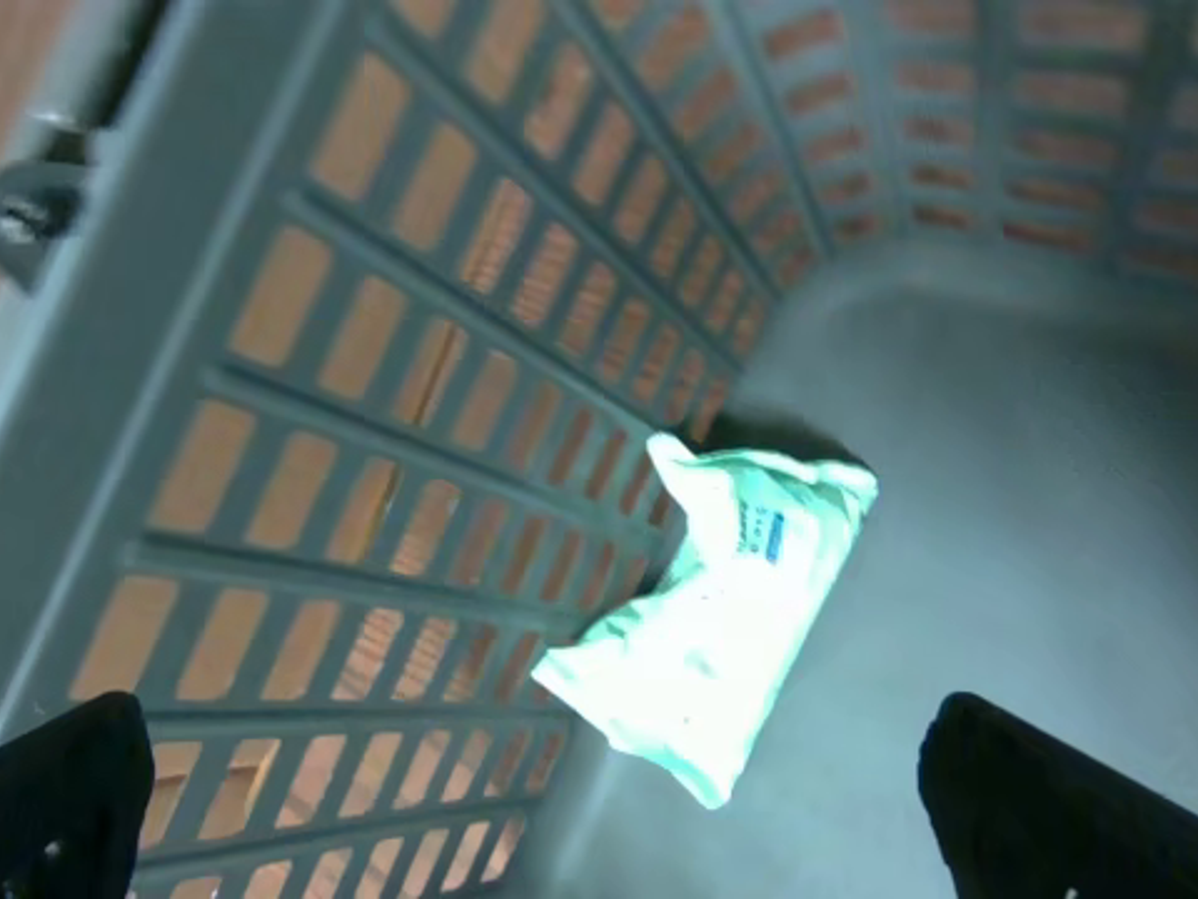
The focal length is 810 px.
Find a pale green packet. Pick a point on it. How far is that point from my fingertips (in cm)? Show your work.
Where the fingertips would meet: pixel (522, 738), depth ≈ 9.5 cm
Pale green packet: pixel (670, 673), depth ≈ 26.9 cm
Ahead = object depth − fingertip depth = 26.9 − 9.5 = 17.4 cm
Right of the fingertips ≈ 4.7 cm
Down from the fingertips ≈ 4.0 cm
Total distance = √(ahead² + right² + down²) = √(17.4² + 4.7² + 4.0²) = 18.5 cm
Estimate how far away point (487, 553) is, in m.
0.233
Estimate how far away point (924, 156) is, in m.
0.252
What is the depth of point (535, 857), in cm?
31.1
